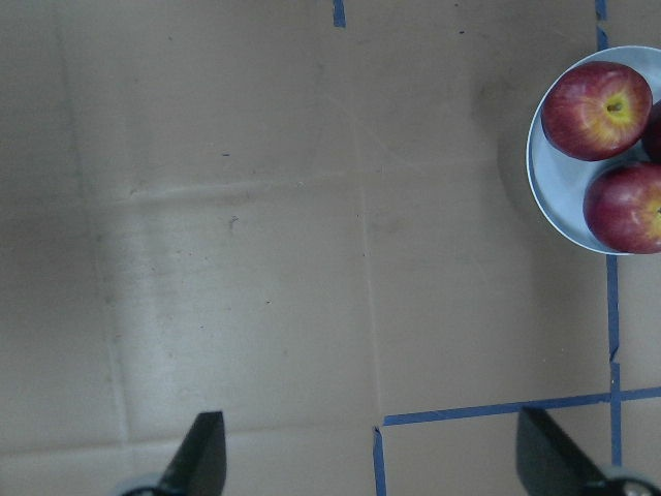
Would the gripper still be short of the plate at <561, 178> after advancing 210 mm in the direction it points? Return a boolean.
True
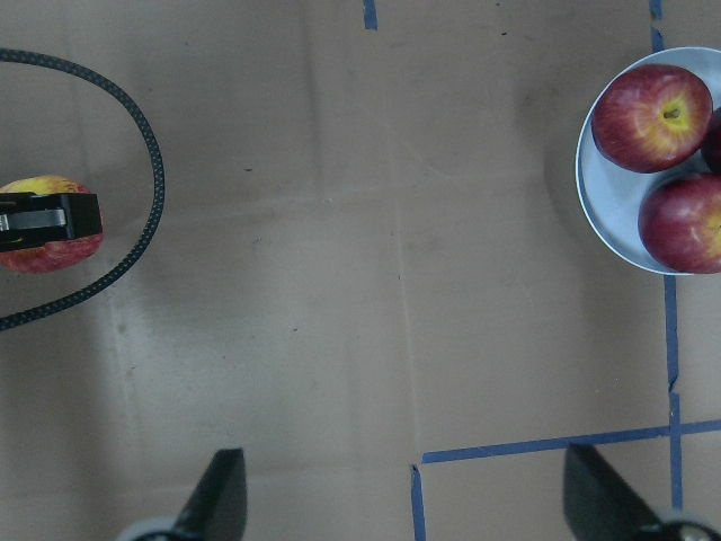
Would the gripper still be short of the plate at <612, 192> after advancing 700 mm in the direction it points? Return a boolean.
False
